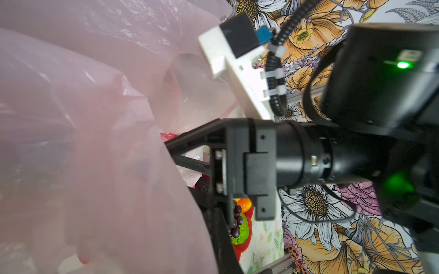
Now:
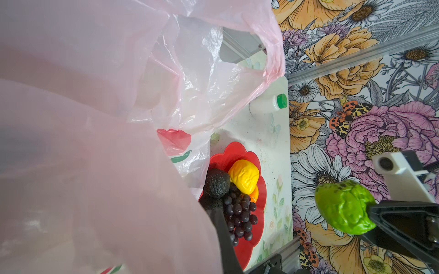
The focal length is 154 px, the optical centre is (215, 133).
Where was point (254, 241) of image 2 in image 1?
[242, 247]
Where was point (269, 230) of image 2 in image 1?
[259, 243]
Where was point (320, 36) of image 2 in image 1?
[296, 69]
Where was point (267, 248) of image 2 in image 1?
[258, 261]
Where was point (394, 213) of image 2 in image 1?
moved
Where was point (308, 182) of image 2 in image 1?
[296, 198]
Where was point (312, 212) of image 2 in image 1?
[301, 227]
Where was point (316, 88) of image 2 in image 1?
[298, 111]
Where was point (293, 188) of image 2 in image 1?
[283, 203]
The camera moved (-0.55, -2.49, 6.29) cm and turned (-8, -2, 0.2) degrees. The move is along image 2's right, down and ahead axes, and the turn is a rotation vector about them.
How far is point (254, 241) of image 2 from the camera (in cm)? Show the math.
Same point in image 1: (242, 247)
Lens distortion: small, but non-square pixels can throw off triangulation
Depth by eye ≈ 37.3 cm
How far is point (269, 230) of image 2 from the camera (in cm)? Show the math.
Same point in image 1: (259, 243)
Lens distortion: small, but non-square pixels can throw off triangulation
Depth by eye ≈ 52.7 cm
